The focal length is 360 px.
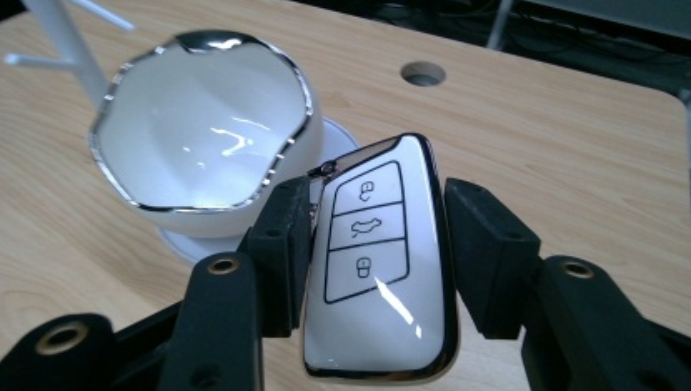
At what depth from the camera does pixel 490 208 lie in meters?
0.084

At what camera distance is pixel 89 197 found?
292mm

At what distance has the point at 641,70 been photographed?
59.26 inches

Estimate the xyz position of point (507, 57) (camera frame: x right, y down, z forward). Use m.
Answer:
(0.184, -0.158, 0.410)

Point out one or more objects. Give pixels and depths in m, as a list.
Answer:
- key fob (382,262): 0.091 m
- bowl (202,148): 0.273 m

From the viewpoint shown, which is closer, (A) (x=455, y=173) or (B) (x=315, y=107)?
(B) (x=315, y=107)

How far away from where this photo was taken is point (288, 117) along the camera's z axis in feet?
0.830

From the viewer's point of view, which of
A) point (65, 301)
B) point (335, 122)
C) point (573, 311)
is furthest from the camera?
point (335, 122)

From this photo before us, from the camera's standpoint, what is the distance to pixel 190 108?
0.863ft

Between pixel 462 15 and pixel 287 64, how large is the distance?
1837 millimetres

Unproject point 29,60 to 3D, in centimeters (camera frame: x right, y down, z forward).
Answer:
(-19.8, -8.4, 22.6)

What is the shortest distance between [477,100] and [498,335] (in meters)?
0.325

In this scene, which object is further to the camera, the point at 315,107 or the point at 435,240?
the point at 315,107

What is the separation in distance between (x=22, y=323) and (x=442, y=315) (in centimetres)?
27.6

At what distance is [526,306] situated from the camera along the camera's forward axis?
0.242 feet

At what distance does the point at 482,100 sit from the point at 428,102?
54 millimetres

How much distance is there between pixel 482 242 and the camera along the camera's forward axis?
0.079 meters

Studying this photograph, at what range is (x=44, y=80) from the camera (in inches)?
15.56
